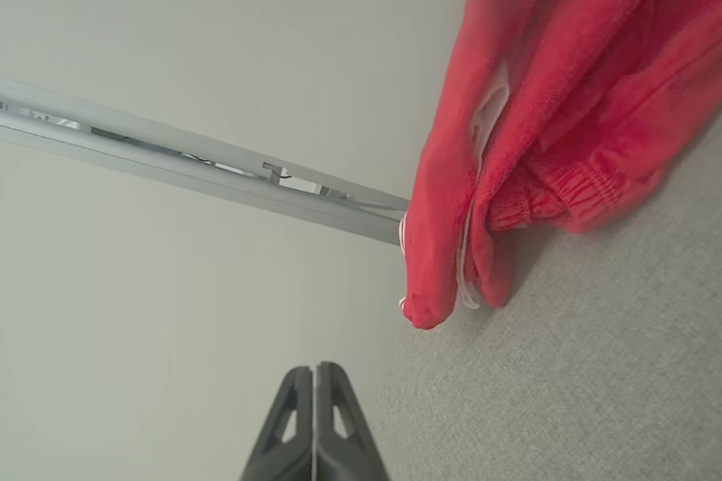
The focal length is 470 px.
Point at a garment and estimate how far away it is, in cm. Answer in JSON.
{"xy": [562, 126], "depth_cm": 18.2}
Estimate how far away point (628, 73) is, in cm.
16.7
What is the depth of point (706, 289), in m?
0.147
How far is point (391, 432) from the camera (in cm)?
35.6
